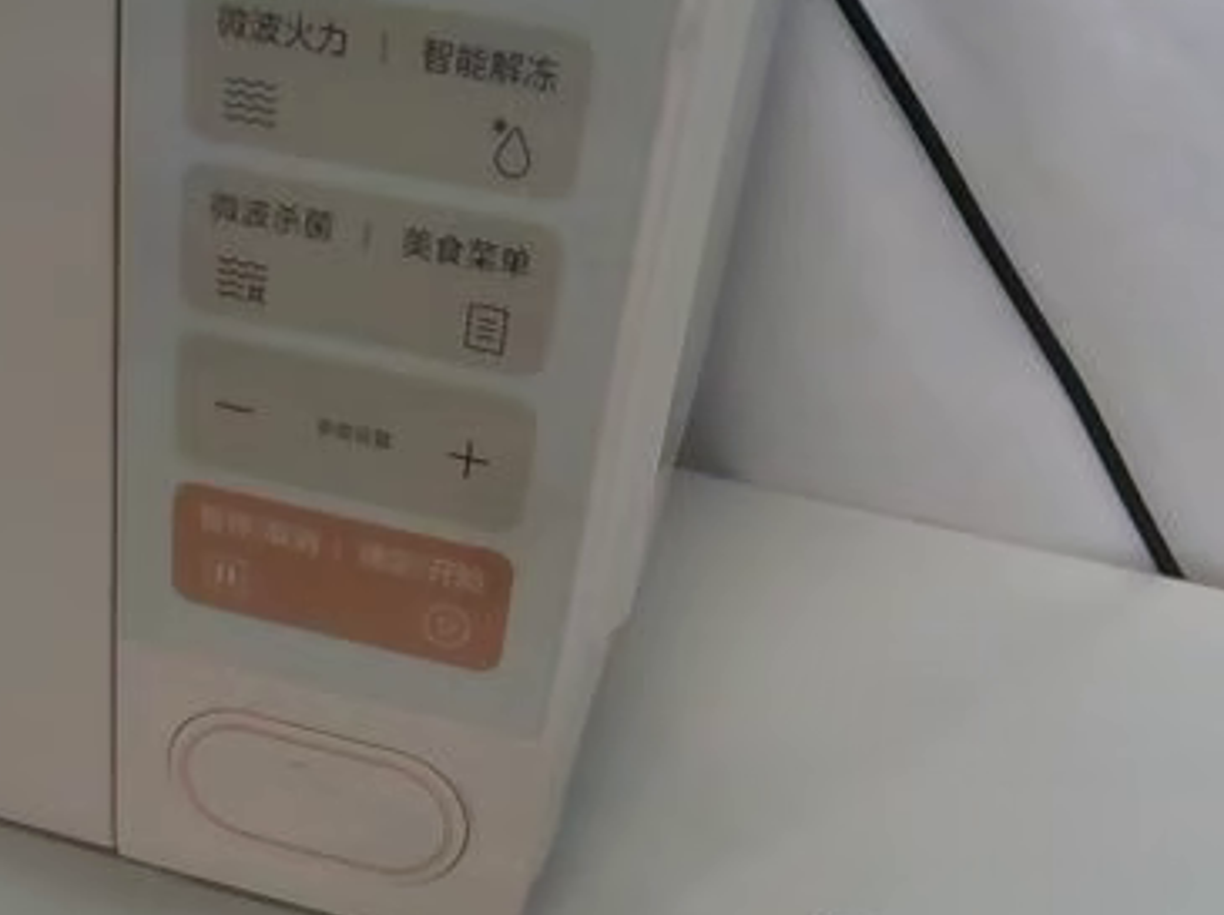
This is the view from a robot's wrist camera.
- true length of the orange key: 5.8 centimetres.
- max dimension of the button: 5.5 centimetres.
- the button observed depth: 24.3 centimetres.
